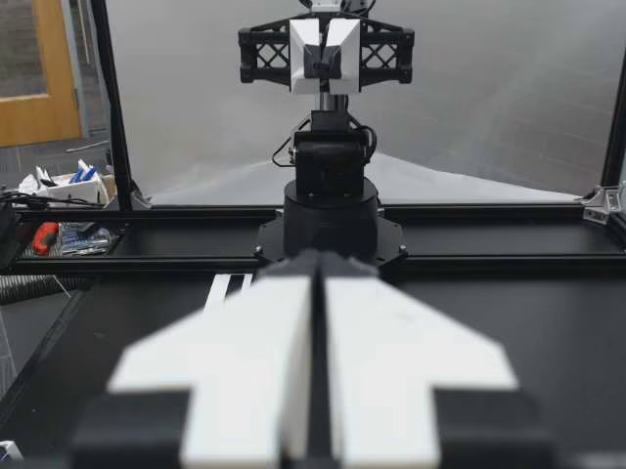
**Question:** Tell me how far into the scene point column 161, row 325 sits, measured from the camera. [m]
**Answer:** ~0.658m

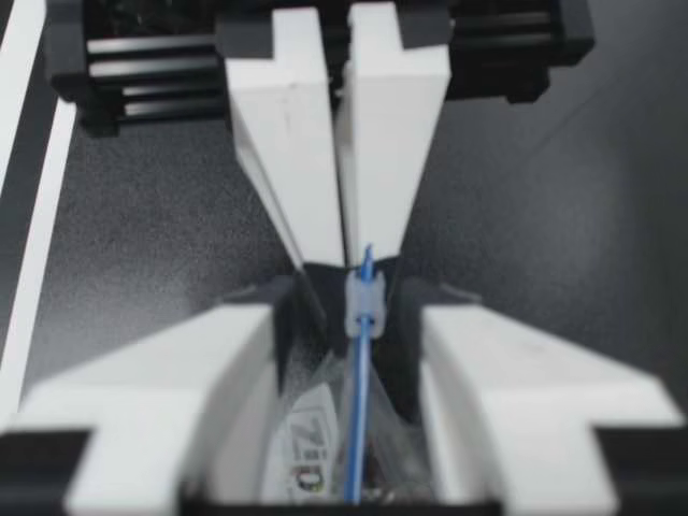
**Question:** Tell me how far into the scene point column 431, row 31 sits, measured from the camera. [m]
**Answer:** ~0.140m

